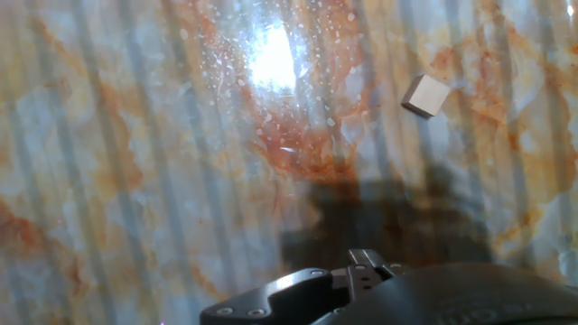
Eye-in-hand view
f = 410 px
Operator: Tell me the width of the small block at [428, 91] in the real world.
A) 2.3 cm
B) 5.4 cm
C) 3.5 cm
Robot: C
